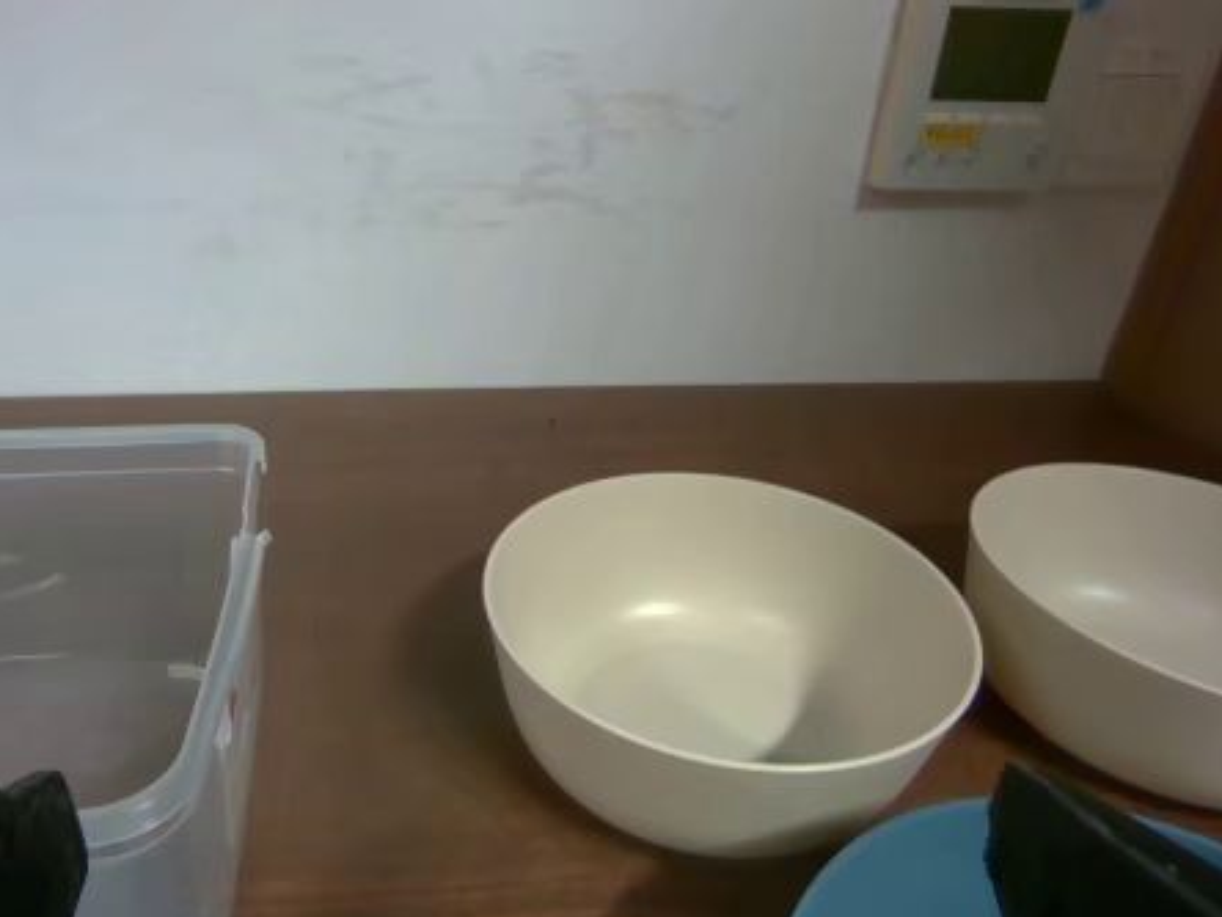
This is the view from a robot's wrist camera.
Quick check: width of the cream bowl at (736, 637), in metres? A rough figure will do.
That'd be about 0.15 m.
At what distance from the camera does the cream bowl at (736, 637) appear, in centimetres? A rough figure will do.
Roughly 39 cm.
